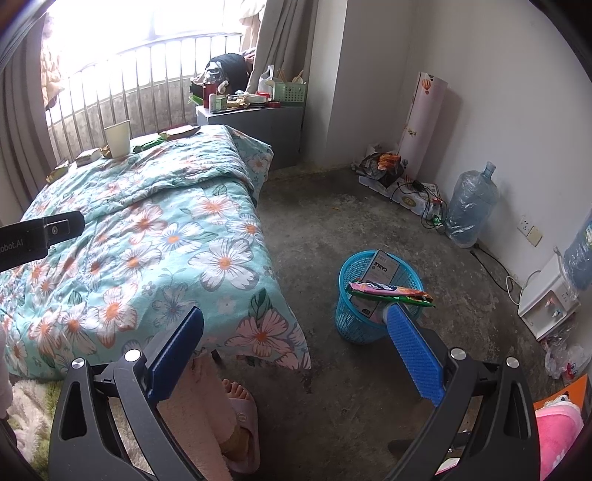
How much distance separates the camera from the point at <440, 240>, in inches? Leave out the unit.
42.0
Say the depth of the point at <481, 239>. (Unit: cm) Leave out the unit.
109.0
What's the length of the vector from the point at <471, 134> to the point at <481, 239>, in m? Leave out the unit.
0.668
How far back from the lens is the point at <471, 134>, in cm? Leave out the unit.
93.8
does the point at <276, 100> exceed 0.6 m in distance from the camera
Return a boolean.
true
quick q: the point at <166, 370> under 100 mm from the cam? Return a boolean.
true
